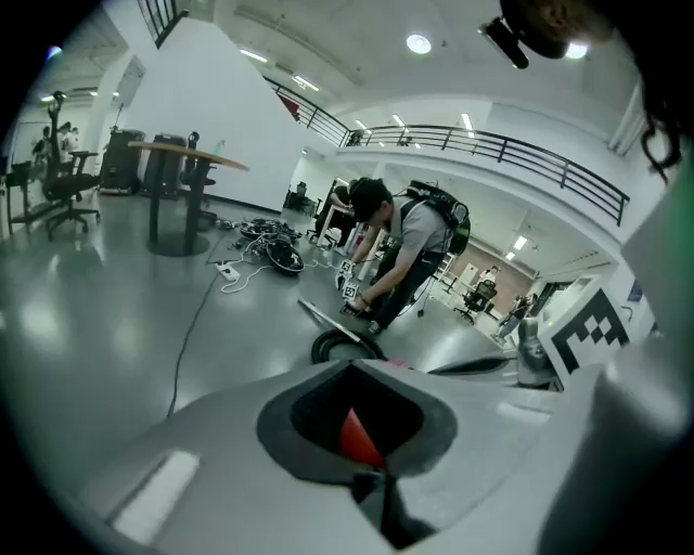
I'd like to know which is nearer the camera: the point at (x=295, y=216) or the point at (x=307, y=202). Looks like the point at (x=295, y=216).
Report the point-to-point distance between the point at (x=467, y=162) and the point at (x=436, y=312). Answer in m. About 2.66 meters.
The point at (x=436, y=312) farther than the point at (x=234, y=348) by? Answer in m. The point at (x=436, y=312) is 1.38 meters farther back.
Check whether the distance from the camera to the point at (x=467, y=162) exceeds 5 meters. no
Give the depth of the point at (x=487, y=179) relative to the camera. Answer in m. Roughly 2.01 meters from the viewpoint.
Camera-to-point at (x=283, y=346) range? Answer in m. That's 0.73 meters.
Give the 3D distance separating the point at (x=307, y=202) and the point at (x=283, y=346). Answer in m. Close to 5.67 meters.
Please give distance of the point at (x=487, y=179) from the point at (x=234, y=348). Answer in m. Roughly 3.72 meters.
